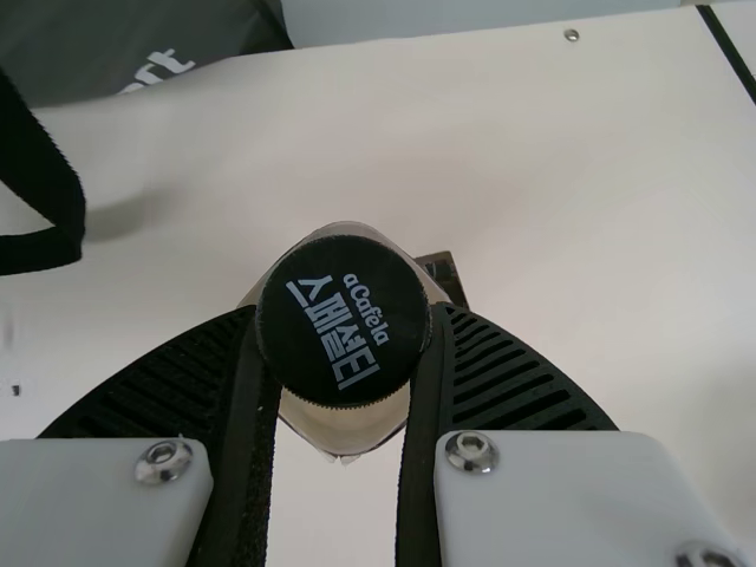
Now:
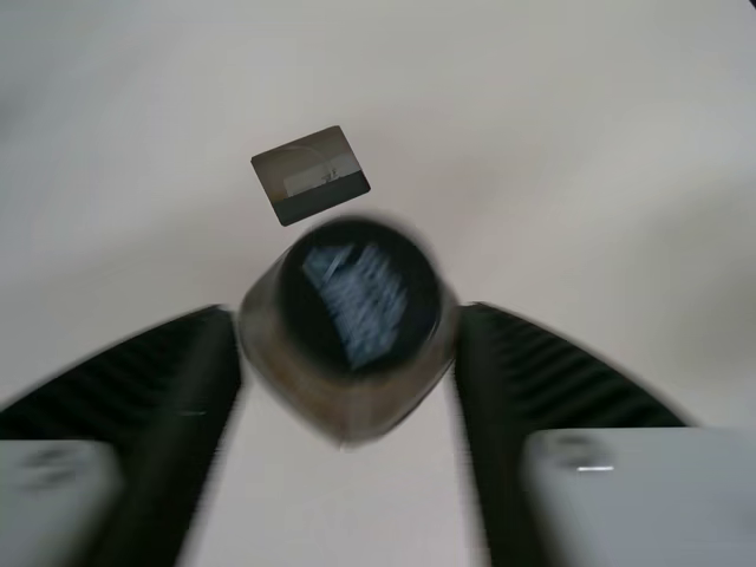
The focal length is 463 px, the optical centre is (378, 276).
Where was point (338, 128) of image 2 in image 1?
[449, 252]
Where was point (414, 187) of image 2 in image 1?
[507, 318]
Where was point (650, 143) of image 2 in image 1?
[712, 308]
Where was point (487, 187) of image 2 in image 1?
[569, 327]
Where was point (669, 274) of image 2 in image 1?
[719, 433]
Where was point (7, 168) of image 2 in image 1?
[166, 245]
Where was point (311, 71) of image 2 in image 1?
[431, 198]
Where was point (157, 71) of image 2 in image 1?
[301, 178]
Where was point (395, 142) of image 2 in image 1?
[495, 274]
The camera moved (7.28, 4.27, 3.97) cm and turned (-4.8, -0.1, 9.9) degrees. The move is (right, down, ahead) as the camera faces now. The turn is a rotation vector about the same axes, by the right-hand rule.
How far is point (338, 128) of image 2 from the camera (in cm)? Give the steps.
Match in image 1: (449, 252)
Lens distortion: small
With the camera's turn undone = (449, 252) rotated by (4.8, 0.1, -9.9) degrees = (442, 201)
Shift in x = 442 - 338 = 104 px
Pixels from centre = 442 - 378 = 64 px
Depth = (focal length · move right - pixels from centre · move ahead) / shift = (463 · 7.28 - 64 · 3.97) / 104 = (3370.64 - 254.08) / 104 = 3116.56 / 104 = 30.0 cm
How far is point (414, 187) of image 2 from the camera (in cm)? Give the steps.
Match in image 1: (507, 318)
Lens distortion: small
With the camera's turn undone = (507, 318) rotated by (4.8, 0.1, -9.9) degrees = (510, 256)
Shift in x = 510 - 414 = 96 px
Pixels from centre = 510 - 378 = 132 px
Depth = (focal length · move right - pixels from centre · move ahead) / shift = (463 · 7.28 - 132 · 3.97) / 96 = (3370.64 - 524.04) / 96 = 2846.6 / 96 = 29.7 cm
